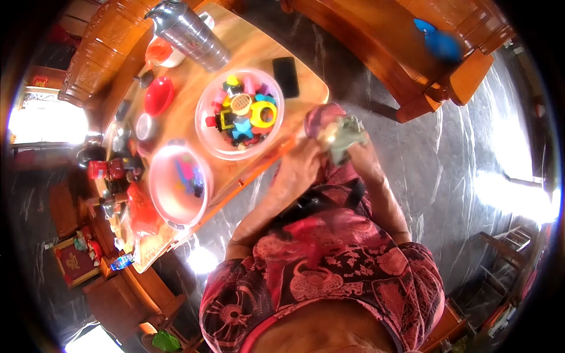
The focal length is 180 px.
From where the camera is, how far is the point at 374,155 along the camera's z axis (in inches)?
11.40

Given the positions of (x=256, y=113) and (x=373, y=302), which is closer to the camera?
(x=373, y=302)

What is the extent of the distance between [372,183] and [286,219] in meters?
0.183

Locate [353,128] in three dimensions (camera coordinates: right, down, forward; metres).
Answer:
(0.115, -0.078, 0.267)

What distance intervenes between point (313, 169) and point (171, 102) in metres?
0.682

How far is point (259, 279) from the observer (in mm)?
239

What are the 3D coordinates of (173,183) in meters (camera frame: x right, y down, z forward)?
(-0.412, 0.026, 0.600)

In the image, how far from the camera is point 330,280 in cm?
20.1

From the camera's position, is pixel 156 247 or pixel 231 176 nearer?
pixel 231 176

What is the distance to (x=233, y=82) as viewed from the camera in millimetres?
498

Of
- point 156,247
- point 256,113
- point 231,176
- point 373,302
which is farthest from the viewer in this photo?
point 156,247

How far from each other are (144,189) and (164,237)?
255 millimetres

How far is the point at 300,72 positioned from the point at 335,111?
8.63 inches

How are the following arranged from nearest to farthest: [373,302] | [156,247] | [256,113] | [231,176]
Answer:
[373,302]
[256,113]
[231,176]
[156,247]

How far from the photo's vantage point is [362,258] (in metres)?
0.238

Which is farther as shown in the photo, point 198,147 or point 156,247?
point 156,247

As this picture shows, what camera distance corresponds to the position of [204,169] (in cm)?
51.7

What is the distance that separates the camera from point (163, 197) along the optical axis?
1.927ft

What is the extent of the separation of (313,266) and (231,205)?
3.539 feet

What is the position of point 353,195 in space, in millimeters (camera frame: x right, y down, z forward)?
(168, 43, 403)

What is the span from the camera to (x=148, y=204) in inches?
27.39

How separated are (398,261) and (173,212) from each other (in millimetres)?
712

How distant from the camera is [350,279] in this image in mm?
197
